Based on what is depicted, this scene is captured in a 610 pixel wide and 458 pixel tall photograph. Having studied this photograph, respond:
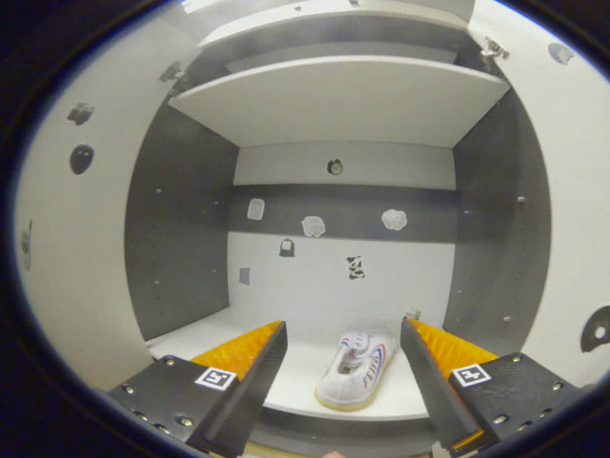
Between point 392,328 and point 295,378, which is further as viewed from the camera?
point 392,328

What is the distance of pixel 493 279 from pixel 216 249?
519 mm

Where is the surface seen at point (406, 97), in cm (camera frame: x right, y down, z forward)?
(13.6, -22.1, 23.6)

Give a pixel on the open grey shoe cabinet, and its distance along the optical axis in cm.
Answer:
[341,99], 27.5 cm

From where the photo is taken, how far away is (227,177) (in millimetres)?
475

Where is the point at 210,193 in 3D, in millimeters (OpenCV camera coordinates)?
(-202, -85, 427)

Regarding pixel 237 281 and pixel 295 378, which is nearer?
pixel 295 378

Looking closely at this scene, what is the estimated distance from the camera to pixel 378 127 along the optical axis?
0.348m

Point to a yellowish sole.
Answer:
(345,407)

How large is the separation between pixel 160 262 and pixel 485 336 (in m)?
0.508

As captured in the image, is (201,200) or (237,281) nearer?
(201,200)

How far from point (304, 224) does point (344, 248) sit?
9.9cm

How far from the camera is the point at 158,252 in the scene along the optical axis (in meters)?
0.301

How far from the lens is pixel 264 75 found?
0.733 feet

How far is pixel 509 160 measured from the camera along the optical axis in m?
0.159

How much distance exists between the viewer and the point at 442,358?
7.4 centimetres

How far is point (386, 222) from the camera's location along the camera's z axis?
397 millimetres

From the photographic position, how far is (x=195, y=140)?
0.350 meters

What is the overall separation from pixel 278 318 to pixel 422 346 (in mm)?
422
